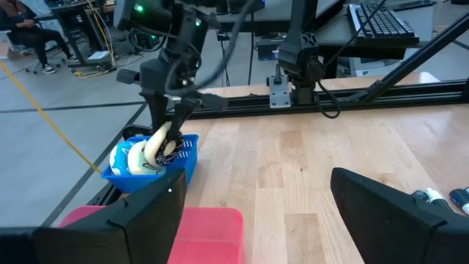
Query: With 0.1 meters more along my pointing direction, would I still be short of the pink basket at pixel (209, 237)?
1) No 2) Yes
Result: 2
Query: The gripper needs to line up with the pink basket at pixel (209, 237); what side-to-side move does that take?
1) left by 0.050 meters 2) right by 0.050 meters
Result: 1
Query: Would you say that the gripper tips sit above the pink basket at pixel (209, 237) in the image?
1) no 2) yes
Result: 2
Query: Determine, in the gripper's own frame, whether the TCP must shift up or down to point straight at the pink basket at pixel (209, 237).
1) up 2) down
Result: 2
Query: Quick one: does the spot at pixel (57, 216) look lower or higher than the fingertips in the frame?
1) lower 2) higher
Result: 1
